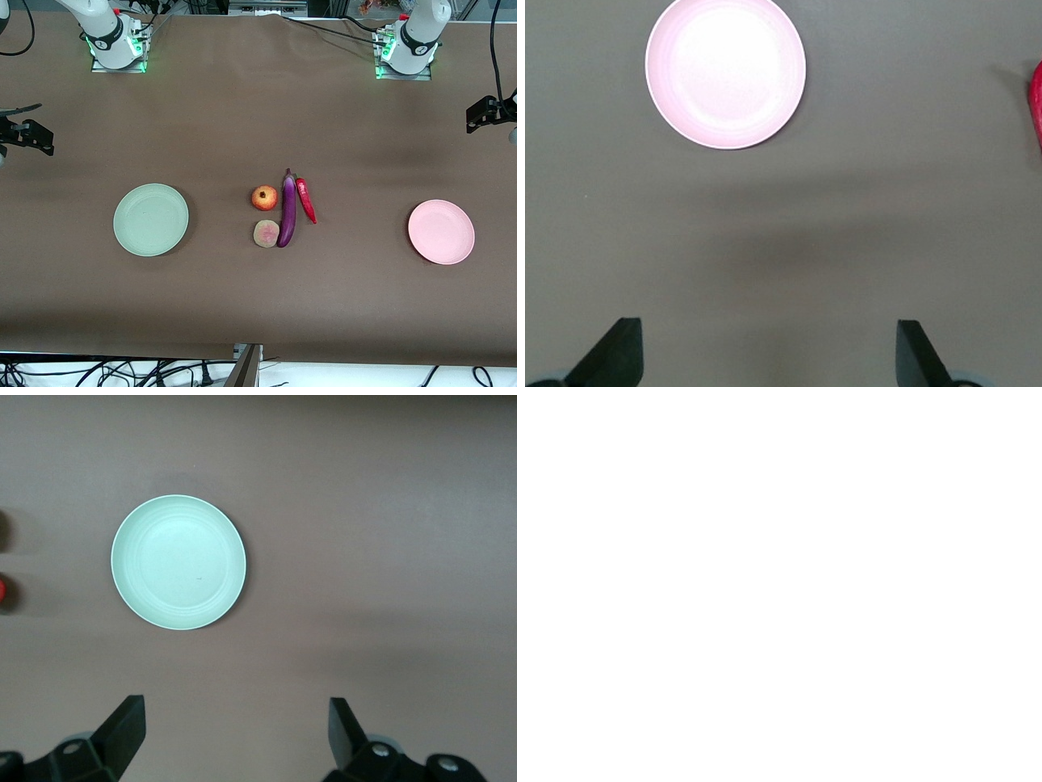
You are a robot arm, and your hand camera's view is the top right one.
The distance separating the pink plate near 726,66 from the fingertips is 43.0 centimeters.
